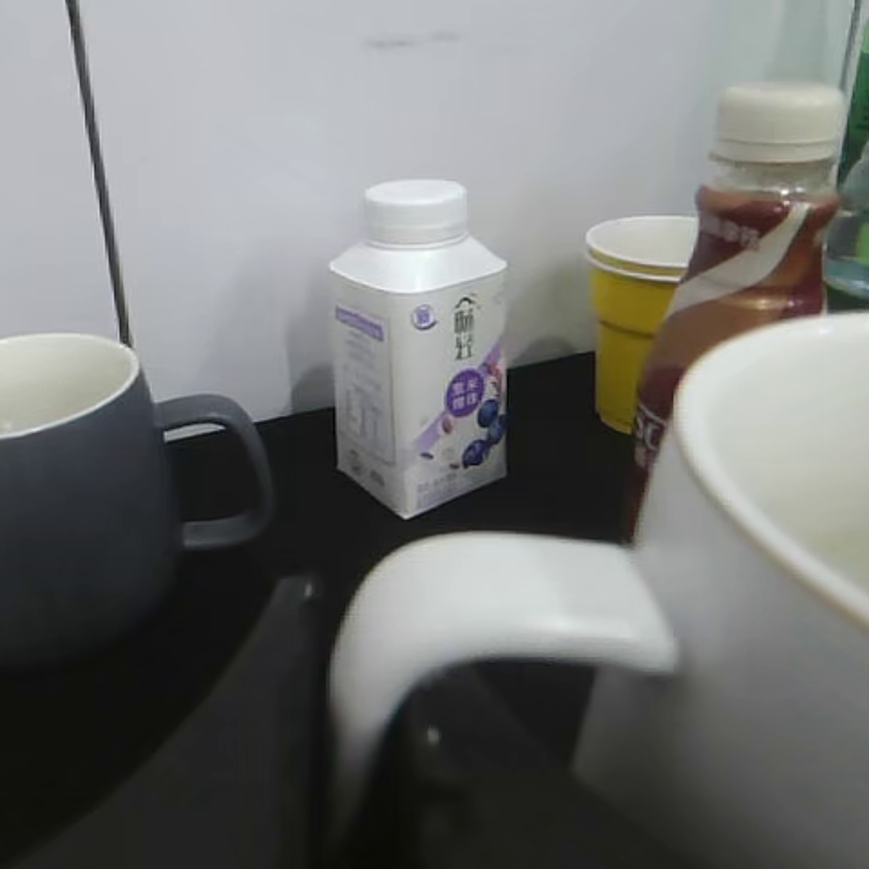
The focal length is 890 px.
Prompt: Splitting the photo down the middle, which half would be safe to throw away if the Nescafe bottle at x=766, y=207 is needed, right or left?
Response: left

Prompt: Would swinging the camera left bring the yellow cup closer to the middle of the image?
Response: no

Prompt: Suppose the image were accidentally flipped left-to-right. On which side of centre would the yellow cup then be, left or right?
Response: left

